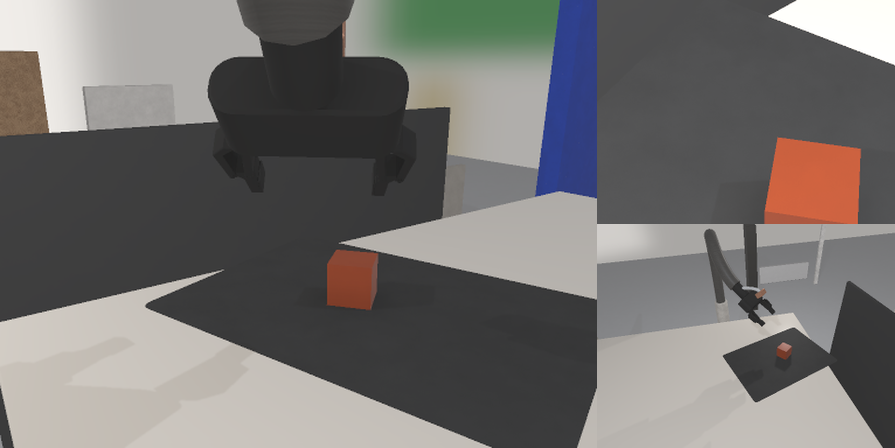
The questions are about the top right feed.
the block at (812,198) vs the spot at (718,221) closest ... The block at (812,198)
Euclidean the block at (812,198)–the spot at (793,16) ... 22.8 centimeters
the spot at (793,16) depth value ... 43.2 centimeters
